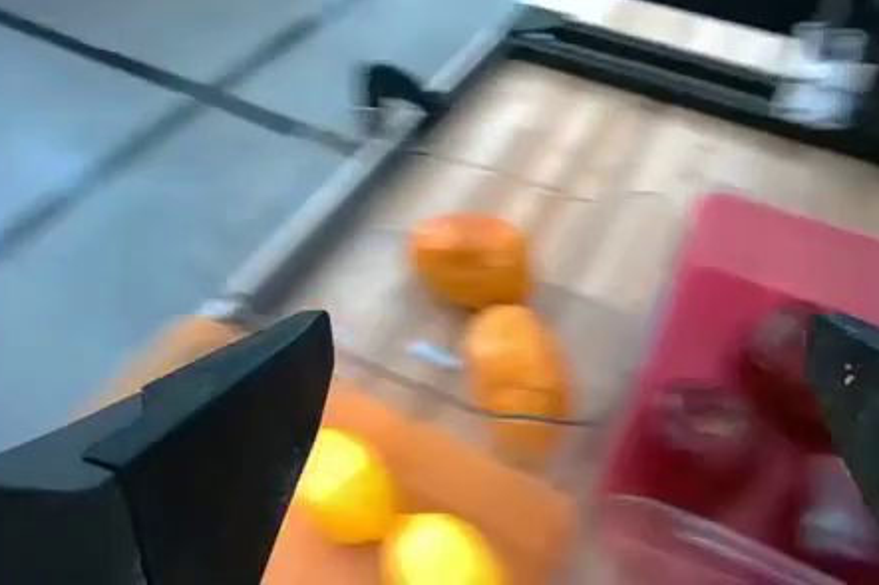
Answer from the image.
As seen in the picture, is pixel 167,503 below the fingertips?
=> Yes.
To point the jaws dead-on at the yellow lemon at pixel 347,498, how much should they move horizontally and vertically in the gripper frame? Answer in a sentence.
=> It's 3.9 inches left and 7.3 inches down in the gripper's frame.
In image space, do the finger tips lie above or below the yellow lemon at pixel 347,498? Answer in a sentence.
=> The finger tips appear above the yellow lemon at pixel 347,498 in the shot.
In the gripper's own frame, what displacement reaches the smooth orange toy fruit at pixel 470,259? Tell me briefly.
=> You'd move 1.6 inches left, 4.1 inches down and 11.6 inches forward.
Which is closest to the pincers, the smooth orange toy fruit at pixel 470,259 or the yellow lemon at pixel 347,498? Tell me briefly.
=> The yellow lemon is nearest.
